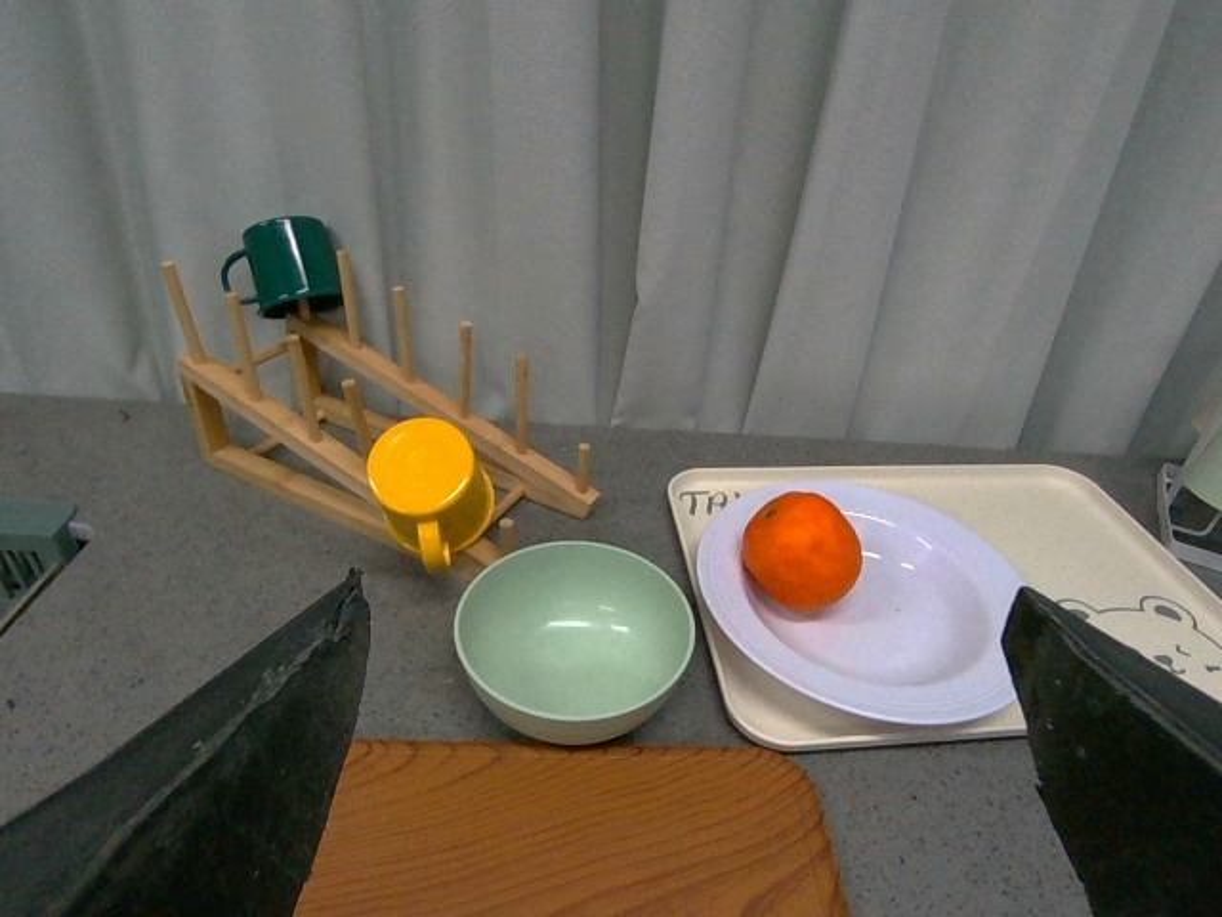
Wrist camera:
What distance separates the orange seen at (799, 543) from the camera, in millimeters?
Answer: 481
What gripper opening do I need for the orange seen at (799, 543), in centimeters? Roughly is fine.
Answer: 8
